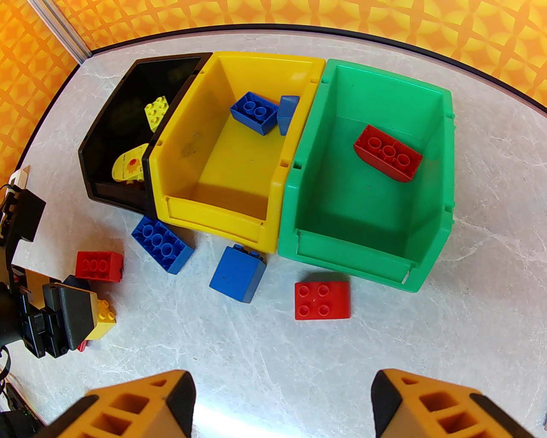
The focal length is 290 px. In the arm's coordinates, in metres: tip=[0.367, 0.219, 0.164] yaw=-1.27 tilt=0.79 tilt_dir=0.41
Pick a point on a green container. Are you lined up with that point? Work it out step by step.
Green container: at (348, 219)
Where the gripper would land if lowered vertically: (298, 344)
Gap right in the image ≈ 0.049 m
Gap up in the image ≈ 0.110 m
Image right, in the arm's axes = (cos(yaw), sin(yaw)) = (cos(-1.27), sin(-1.27)) = (0.296, -0.955)
Image up, in the arm's axes = (-sin(yaw), cos(yaw)) = (0.955, 0.296)
Move = gap right × image right + gap up × image up = 0.049 × (0.296, -0.955) + 0.110 × (0.955, 0.296) = (0.120, -0.014) m
New position = tip + move = (0.367, 0.219) + (0.120, -0.014) = (0.487, 0.205) m
Length of the move = √(0.120² + (-0.014)²) = 0.121 m
Lined up (within 0.02 m)? 0.121 ≥ 0.02, so no
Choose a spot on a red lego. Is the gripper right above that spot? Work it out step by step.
Red lego: at (377, 148)
Where the gripper would land if lowered vertically: (298, 344)
Gap right in the image ≈ 0.080 m
Gap up in the image ≈ 0.171 m
Image right, in the arm's axes = (cos(yaw), sin(yaw)) = (cos(-1.27), sin(-1.27)) = (0.296, -0.955)
Image up, in the arm's axes = (-sin(yaw), cos(yaw)) = (0.955, 0.296)
Move = gap right × image right + gap up × image up = 0.080 × (0.296, -0.955) + 0.171 × (0.955, 0.296) = (0.187, -0.026) m
New position = tip + move = (0.367, 0.219) + (0.187, -0.026) = (0.554, 0.193) m
Length of the move = √(0.187² + (-0.026)²) = 0.189 m
Lined up (within 0.02 m)? 0.189 ≥ 0.02, so no
